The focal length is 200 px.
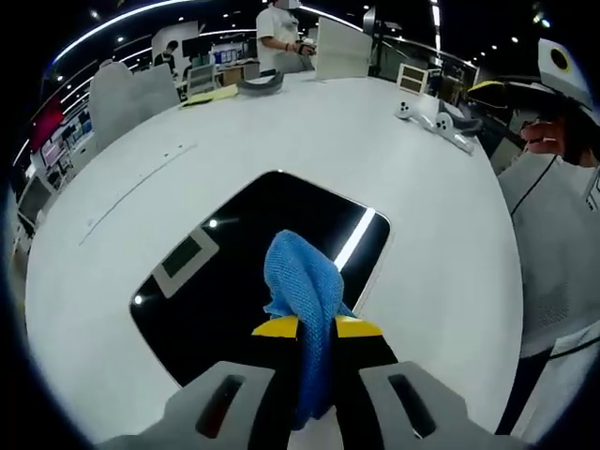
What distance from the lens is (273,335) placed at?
3.18 inches

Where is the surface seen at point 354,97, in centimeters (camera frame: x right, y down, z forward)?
(14.8, -44.2, 54.9)

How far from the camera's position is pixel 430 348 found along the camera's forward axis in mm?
114

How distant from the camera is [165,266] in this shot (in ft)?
0.472

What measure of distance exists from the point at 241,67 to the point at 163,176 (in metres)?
4.677

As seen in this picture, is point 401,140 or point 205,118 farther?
point 205,118

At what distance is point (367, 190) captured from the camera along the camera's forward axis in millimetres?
223

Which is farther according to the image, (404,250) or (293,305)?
(404,250)

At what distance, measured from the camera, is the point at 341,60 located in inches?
31.97

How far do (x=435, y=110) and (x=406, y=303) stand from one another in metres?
0.943

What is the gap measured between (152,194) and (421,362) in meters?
0.360

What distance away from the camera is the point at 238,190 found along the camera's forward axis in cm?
21.5

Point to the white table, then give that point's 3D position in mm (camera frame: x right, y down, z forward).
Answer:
[281,131], at (-52, -175, 323)

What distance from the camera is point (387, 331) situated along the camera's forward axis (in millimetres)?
126

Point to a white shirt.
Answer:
[277,25]

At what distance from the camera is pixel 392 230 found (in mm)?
181

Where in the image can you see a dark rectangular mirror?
(234, 272)

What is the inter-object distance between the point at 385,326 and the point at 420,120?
0.515m

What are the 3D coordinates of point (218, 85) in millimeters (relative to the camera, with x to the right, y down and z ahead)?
(-1484, -2322, 2323)

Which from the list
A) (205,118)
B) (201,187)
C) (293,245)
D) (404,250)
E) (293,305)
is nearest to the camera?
(293,305)

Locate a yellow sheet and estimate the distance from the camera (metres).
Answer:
[211, 96], 0.588 metres

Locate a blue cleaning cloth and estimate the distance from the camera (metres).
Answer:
[305,281], 0.115 metres
